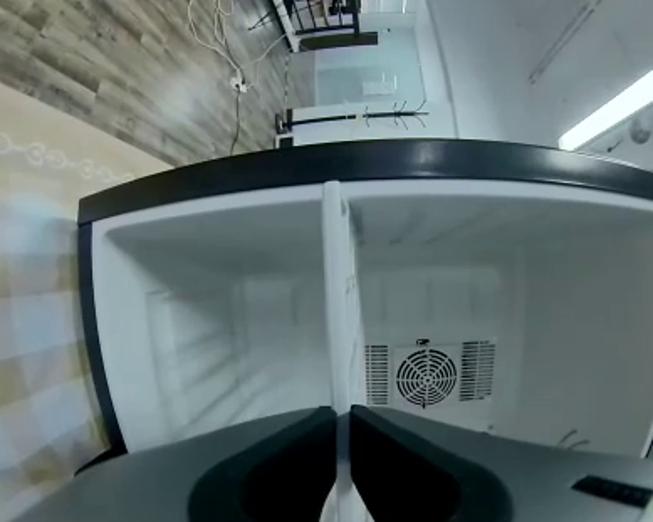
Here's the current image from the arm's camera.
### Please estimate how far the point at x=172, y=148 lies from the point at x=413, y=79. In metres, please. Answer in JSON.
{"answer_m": 3.24}

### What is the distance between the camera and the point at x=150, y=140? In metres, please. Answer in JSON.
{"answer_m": 1.09}

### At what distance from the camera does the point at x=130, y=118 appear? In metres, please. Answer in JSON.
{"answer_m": 0.95}

